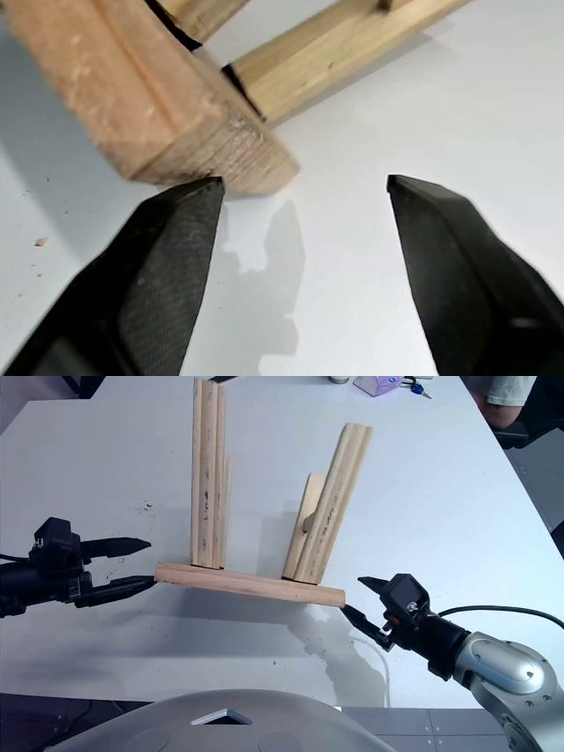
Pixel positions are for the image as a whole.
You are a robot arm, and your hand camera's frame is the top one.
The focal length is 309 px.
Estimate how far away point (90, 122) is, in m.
0.081
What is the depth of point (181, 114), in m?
0.080
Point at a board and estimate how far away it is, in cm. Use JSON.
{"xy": [200, 149], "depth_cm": 9.1}
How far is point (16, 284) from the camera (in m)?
0.150
